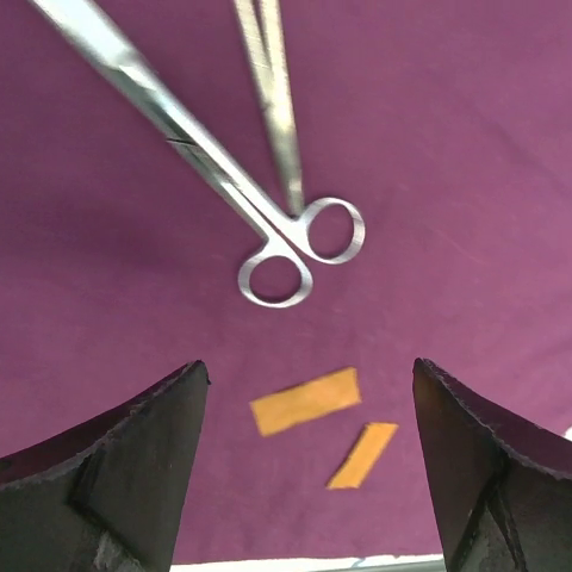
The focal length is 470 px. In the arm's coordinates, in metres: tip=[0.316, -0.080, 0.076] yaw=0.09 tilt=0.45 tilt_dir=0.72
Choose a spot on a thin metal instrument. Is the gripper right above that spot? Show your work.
Thin metal instrument: at (81, 20)
Spot straight below the gripper: (263, 274)
Gap right in the picture ≈ -0.045 m
Gap up in the picture ≈ 0.093 m
Picture right, in the arm's axes = (cos(yaw), sin(yaw)) = (cos(0.09), sin(0.09)) = (0.996, 0.090)
Picture up, in the arm's axes = (-sin(yaw), cos(yaw)) = (-0.090, 0.996)
Move = gap right × picture right + gap up × picture up = -0.045 × (0.996, 0.090) + 0.093 × (-0.090, 0.996) = (-0.053, 0.089) m
Goal = tip + move = (0.316, -0.080) + (-0.053, 0.089) = (0.263, 0.009) m
Distance to move = √((-0.053)² + 0.089²) = 0.104 m
Lined up (within 0.02 m)? 0.104 ≥ 0.02, so no
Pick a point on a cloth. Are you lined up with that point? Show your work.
Cloth: at (517, 145)
Spot straight below the gripper: (263, 274)
Gap right in the picture ≈ 0.121 m
Gap up in the picture ≈ 0.042 m
Picture right, in the arm's axes = (cos(yaw), sin(yaw)) = (cos(0.09), sin(0.09)) = (0.996, 0.090)
Picture up, in the arm's axes = (-sin(yaw), cos(yaw)) = (-0.090, 0.996)
Move = gap right × picture right + gap up × picture up = 0.121 × (0.996, 0.090) + 0.042 × (-0.090, 0.996) = (0.117, 0.053) m
Goal = tip + move = (0.316, -0.080) + (0.117, 0.053) = (0.433, -0.027) m
Distance to move = √(0.117² + 0.053²) = 0.128 m
Lined up (within 0.02 m)? 0.128 ≥ 0.02, so no
